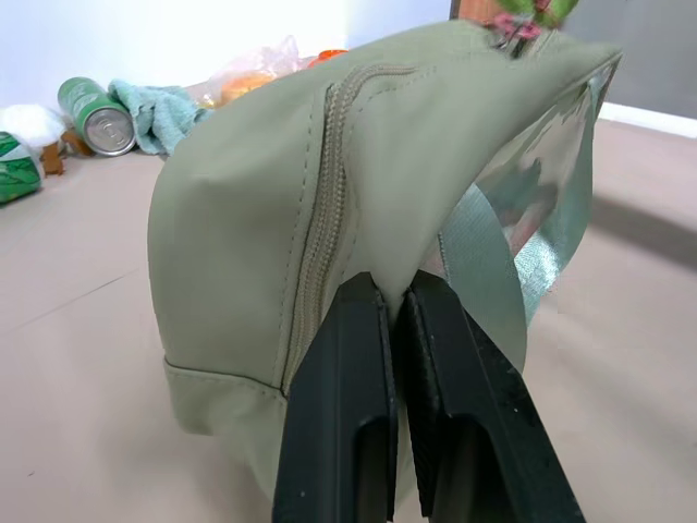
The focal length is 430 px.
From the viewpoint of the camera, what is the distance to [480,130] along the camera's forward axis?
0.094m

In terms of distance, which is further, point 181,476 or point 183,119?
point 183,119

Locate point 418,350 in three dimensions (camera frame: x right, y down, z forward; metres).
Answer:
(0.011, 0.014, 0.070)

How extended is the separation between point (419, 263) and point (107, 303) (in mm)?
266

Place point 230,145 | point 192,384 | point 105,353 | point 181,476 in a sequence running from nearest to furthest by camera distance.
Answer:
point 230,145
point 192,384
point 181,476
point 105,353

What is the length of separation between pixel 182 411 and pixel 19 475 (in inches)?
3.81

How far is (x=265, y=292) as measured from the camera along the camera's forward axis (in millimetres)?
120

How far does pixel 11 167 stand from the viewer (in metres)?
0.371

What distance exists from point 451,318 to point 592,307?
23.6 cm

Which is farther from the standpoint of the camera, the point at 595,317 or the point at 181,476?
the point at 595,317

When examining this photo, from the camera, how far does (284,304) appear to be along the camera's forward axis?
118 mm

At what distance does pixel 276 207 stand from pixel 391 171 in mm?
34

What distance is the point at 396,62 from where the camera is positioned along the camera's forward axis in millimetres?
118

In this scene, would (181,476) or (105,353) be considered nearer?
(181,476)

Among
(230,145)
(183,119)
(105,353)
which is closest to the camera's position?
(230,145)

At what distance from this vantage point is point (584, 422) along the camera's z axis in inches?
7.91

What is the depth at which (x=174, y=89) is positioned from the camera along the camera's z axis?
542 mm

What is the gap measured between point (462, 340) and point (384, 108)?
59mm

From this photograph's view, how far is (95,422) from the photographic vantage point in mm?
209

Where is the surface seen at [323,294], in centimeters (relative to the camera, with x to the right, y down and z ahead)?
(-0.7, 0.8, 11.2)

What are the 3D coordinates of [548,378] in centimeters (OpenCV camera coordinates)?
(10.3, 6.1, 22.2)

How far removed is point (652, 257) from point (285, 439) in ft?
1.114

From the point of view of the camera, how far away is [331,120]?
0.103 metres
